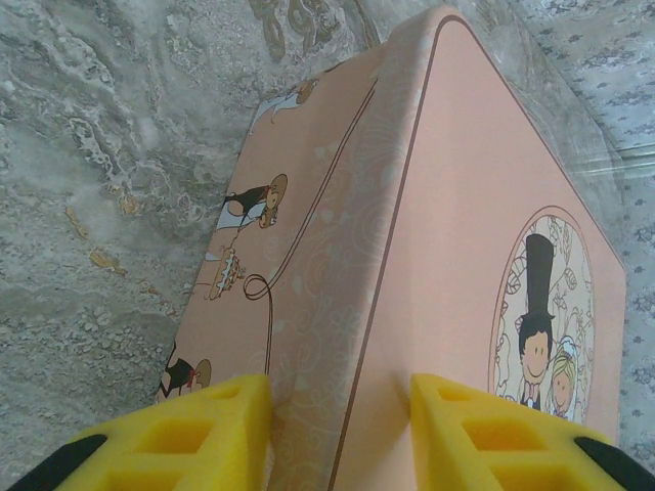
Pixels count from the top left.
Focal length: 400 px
[request] What's nearer the camera in this picture, point 172,380 or point 270,337? Tell me briefly.
[reply] It's point 270,337.
[request] Find the distance between point 189,281 and the camera. Roughly is fine. Tell me briefly.
[reply] Approximately 145 mm.
[request] Depth reading at point 547,115? Roughly is fine. Tell me briefly.
[reply] 397 mm, roughly.
[request] How far into the scene is point 497,317, counting from the camera? Roughly is fine. Tell me briefly.
[reply] Roughly 125 mm.
[request] Guess how far point 401,224 is from the lens. Roughly is fine. Tell me briefly.
[reply] It's about 95 mm away.
[request] How distant is point 401,224 from point 497,317? Roughly is fine. Tell me briefly.
[reply] Roughly 54 mm.
[request] For this image, determine the depth of point 110,45. Roughly is fine. Tell me briefly.
[reply] 128 mm from the camera.
